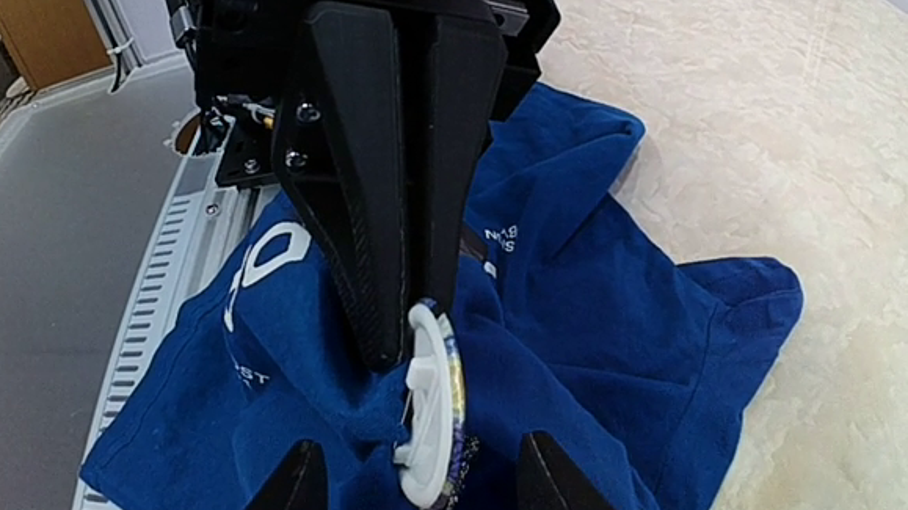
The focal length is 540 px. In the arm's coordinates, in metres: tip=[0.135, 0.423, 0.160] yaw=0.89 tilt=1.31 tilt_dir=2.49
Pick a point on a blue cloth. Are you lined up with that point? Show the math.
Blue cloth: at (596, 342)
Going straight down, the gripper lands at: (416, 458)
Gap right in the image ≈ 0.077 m
Gap up in the image ≈ 0.101 m
Image right, in the arm's axes = (cos(yaw), sin(yaw)) = (cos(0.89), sin(0.89)) = (0.629, 0.777)
Image up, in the arm's axes = (-sin(yaw), cos(yaw)) = (-0.777, 0.629)
Move = gap right × image right + gap up × image up = 0.077 × (0.629, 0.777) + 0.101 × (-0.777, 0.629) = (-0.030, 0.123) m
Target = tip + move = (0.135, 0.423) + (-0.030, 0.123) = (0.105, 0.546) m
Length of the move = √((-0.030)² + 0.123²) = 0.127 m
Lined up (within 0.02 m)? 0.127 ≥ 0.02, so no
